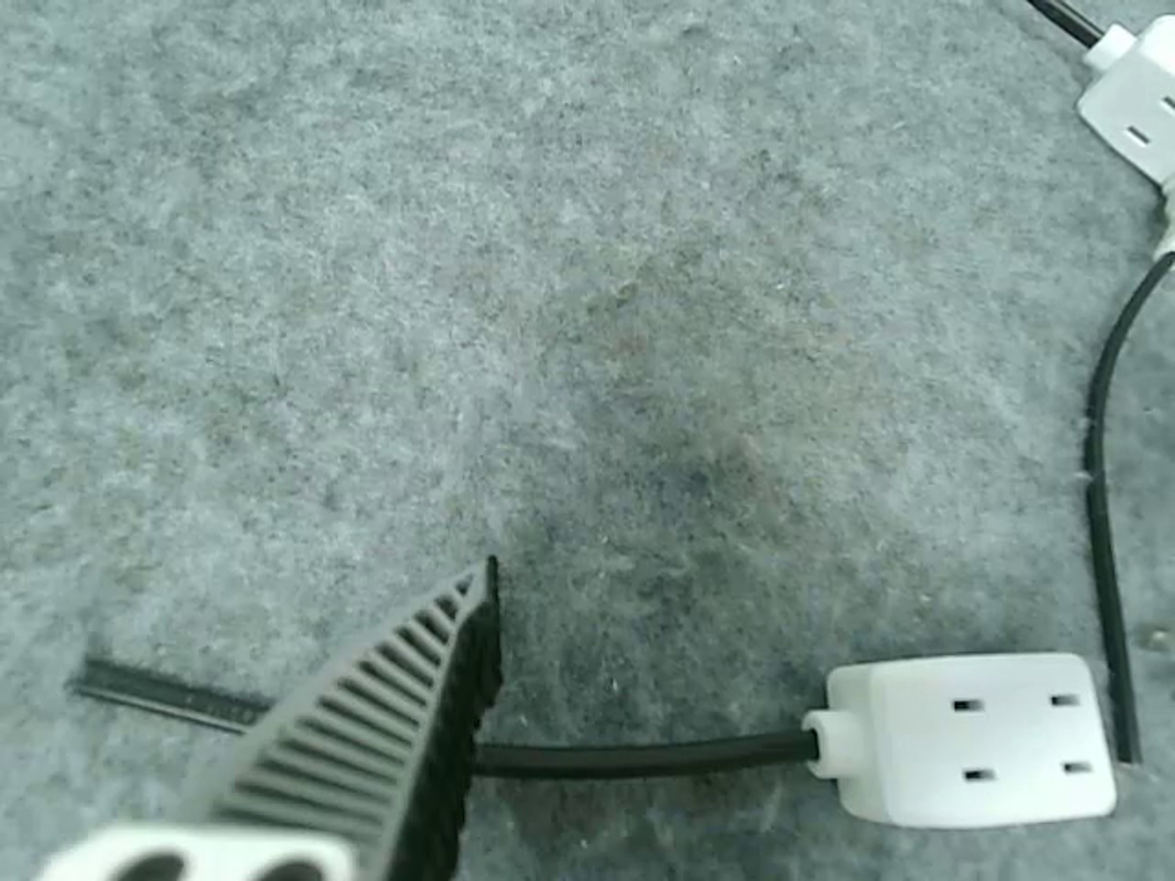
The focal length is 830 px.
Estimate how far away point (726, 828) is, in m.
0.153
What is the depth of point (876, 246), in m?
0.206
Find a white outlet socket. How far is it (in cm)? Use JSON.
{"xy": [964, 738], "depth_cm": 14.9}
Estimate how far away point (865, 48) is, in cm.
22.8
